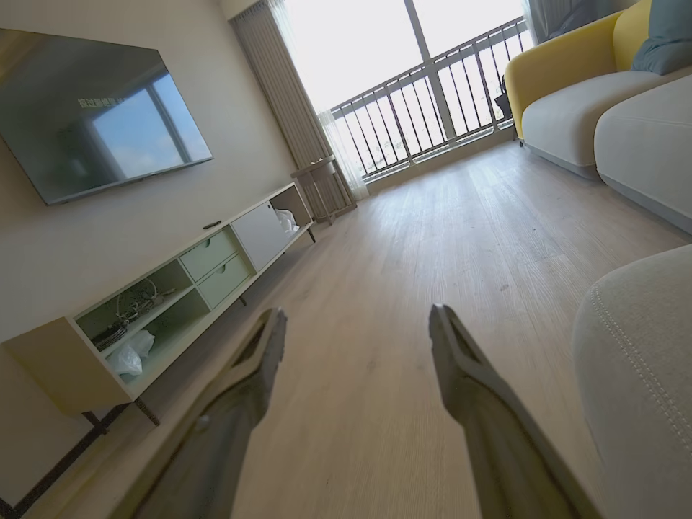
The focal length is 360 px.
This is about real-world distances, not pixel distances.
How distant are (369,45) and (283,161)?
4.477 feet

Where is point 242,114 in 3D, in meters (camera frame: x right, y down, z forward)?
(-0.890, -1.249, 3.096)

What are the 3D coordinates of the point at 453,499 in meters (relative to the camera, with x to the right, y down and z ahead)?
(0.188, 0.422, 0.619)

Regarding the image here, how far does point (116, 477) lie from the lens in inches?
44.32

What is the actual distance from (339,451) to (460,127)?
336.5 centimetres

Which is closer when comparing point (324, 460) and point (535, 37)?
point (324, 460)

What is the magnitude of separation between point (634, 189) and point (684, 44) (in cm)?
66.6

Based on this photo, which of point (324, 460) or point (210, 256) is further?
point (210, 256)

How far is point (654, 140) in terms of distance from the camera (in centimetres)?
93.9

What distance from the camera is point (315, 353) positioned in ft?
4.202

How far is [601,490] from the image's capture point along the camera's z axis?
0.530 metres

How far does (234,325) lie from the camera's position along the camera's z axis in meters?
1.883

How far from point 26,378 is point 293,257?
1.670 m

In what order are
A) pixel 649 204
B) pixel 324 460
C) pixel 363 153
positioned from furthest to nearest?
pixel 363 153 > pixel 649 204 > pixel 324 460

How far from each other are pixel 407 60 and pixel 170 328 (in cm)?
310.5

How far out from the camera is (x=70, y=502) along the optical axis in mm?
1108

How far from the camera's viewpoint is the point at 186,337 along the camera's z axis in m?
1.472

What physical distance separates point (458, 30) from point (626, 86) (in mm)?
2224

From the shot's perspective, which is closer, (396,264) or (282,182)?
(396,264)

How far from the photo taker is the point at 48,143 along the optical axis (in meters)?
1.491

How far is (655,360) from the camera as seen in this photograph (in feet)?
1.041

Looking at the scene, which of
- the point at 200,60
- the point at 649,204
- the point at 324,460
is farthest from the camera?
the point at 200,60

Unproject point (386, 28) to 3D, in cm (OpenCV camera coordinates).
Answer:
(37.8, -214.0, 328.4)
